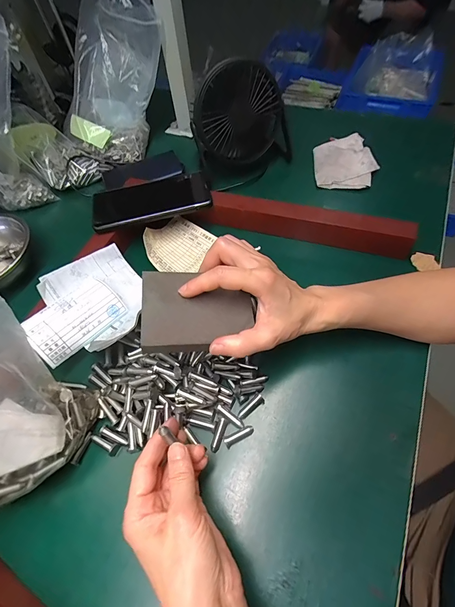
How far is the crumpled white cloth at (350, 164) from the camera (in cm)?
47.0
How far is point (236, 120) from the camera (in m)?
0.399
